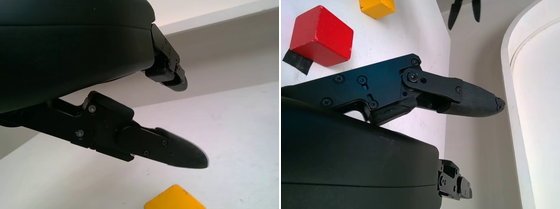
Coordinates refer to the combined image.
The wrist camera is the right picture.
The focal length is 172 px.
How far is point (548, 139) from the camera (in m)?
0.675
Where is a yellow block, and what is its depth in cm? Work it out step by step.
Pixel: (377, 7)
Edges: (361, 9), (395, 9)
Apparent size = 395 - 361 = 34 px
Real size ≈ 6.4 cm
Depth = focal length * real size / apparent size = 172 * 6.4 / 34 = 32.4 cm
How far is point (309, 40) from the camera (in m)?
0.186
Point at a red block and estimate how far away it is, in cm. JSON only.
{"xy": [322, 36], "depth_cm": 19.1}
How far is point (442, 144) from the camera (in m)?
0.636
